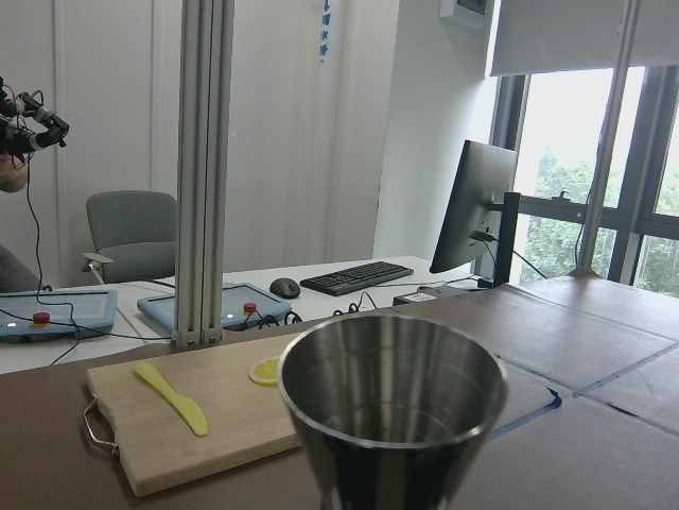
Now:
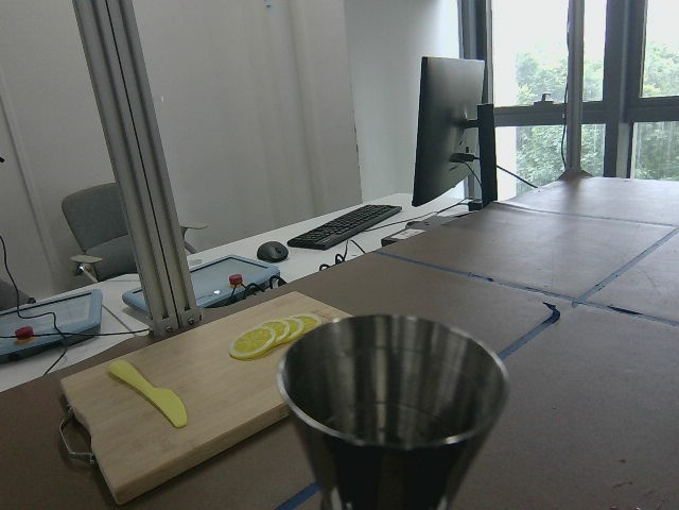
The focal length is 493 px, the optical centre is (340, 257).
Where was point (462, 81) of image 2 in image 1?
[495, 167]
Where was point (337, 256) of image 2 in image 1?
[352, 305]
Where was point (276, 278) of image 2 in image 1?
[292, 314]
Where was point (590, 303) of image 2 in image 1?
[590, 397]
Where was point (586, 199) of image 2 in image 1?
[593, 298]
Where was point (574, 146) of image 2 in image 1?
[588, 247]
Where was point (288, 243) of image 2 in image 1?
[300, 283]
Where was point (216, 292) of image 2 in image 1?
[229, 316]
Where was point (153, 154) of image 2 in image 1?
[216, 179]
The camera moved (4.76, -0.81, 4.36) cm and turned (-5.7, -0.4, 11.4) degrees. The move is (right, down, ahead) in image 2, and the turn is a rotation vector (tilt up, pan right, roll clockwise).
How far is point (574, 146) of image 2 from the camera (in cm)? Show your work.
Same point in image 1: (588, 247)
Lens distortion: small
Without the rotation = (588, 247) rotated by (5.7, 0.4, -11.4) degrees = (583, 148)
Disparity in x = 583 - 574 = 9 px, too small to triangulate
Depth: about 135.9 cm
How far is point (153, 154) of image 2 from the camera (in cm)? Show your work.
Same point in image 1: (216, 179)
Lens distortion: small
Without the rotation = (216, 179) rotated by (5.7, 0.4, -11.4) degrees = (199, 155)
Disparity in x = 199 - 153 = 46 px
Pixels from centre = 199 - 340 = -141 px
Depth = (focal length * move right - pixels from centre * move ahead) / disparity = (493 * 4.76 - (-141) * 4.36) / 46 = (2346.68 - (-614.76)) / 46 = 2961.44 / 46 = 64.4 cm
